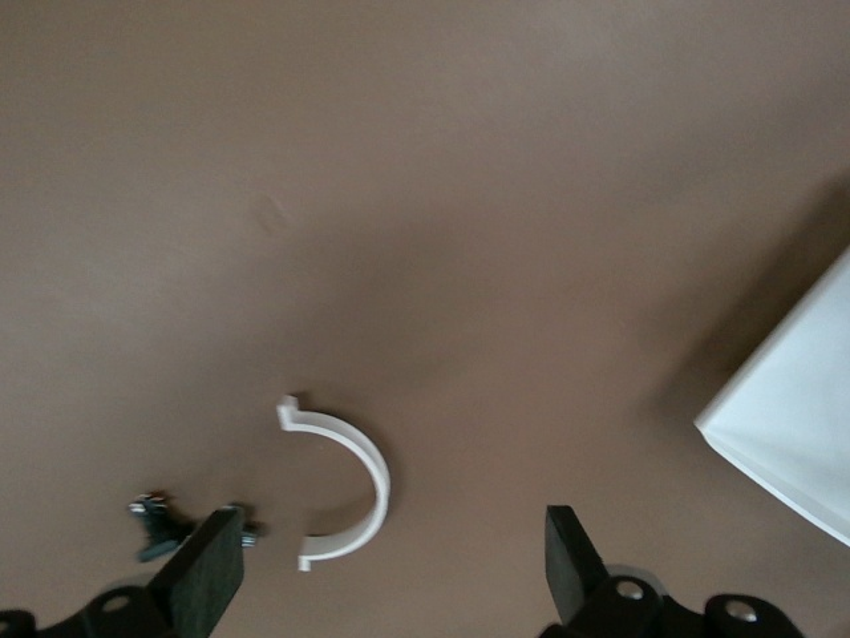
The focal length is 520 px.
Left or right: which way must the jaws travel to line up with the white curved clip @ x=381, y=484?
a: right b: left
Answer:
b
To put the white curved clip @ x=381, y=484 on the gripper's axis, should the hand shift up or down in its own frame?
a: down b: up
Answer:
a
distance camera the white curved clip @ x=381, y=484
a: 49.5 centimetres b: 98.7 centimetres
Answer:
a
